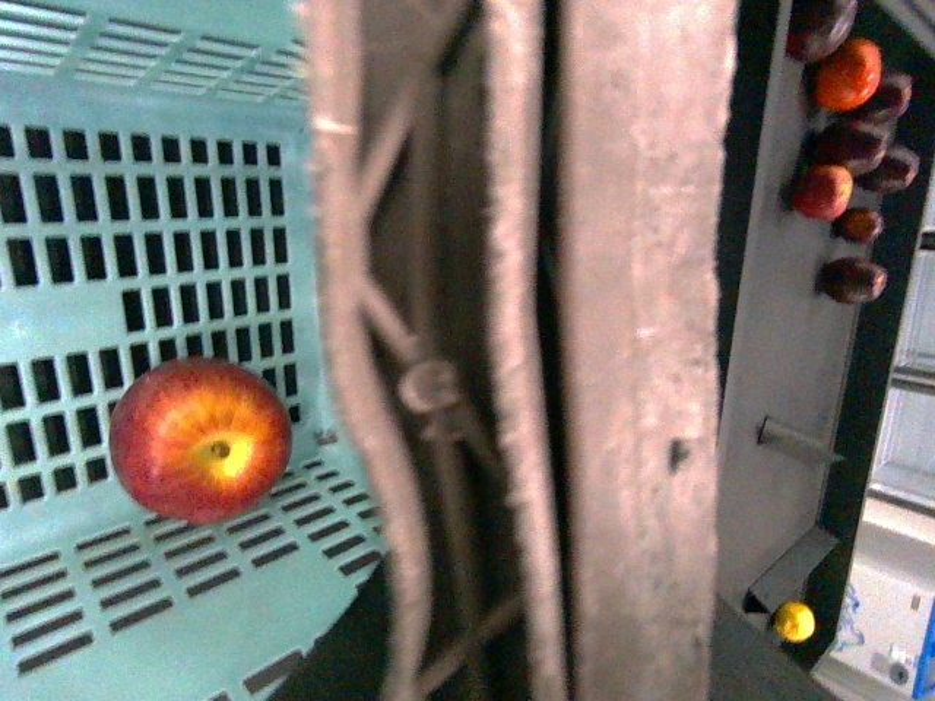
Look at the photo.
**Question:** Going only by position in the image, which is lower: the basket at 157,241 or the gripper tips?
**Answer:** The gripper tips.

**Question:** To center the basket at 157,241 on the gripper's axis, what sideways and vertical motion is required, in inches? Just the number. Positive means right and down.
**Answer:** [-6.4, 1.0]

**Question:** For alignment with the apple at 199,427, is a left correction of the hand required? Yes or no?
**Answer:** Yes.

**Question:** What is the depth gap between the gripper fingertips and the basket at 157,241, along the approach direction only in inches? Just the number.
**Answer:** 7.8

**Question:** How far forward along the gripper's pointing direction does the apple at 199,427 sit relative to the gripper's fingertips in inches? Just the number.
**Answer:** 5.4

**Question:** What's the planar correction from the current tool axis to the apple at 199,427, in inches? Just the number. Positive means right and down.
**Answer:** [-5.1, 3.6]

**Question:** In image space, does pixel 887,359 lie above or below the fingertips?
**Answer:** Above.

